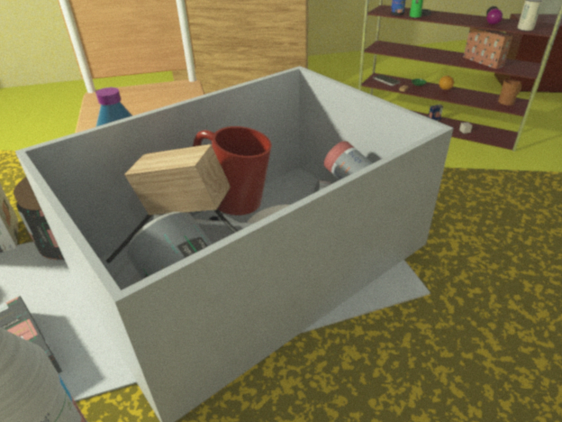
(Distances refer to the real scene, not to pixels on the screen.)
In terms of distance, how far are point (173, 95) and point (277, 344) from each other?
1.380m

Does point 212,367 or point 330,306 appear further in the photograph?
point 330,306

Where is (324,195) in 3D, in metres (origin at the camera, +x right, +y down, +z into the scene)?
(0.038, -0.014, 0.378)

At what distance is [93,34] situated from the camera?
1571mm

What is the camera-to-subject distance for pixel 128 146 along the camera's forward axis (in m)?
0.519

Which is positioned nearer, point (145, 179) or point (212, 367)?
point (212, 367)

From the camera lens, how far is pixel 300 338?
0.465 meters

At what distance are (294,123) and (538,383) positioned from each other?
18.11 inches

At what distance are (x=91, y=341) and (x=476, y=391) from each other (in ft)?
1.297

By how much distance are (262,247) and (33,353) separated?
6.79 inches

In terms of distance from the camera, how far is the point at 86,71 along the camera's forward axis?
162.7 centimetres

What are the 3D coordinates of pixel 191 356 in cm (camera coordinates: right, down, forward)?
(-7.5, 12.2, 36.6)

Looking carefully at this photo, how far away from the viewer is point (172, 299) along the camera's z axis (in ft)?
1.051

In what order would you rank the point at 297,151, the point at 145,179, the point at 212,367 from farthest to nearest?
the point at 297,151, the point at 145,179, the point at 212,367

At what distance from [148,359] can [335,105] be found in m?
0.408

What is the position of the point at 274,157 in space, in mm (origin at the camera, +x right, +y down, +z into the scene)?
(-10, -84, 679)

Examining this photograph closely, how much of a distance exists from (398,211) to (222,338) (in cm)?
23.5

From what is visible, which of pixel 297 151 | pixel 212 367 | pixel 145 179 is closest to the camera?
pixel 212 367

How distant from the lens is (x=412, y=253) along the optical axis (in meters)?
0.563

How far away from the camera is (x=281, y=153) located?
0.685m

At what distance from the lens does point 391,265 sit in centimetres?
53.5

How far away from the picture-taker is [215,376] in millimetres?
403
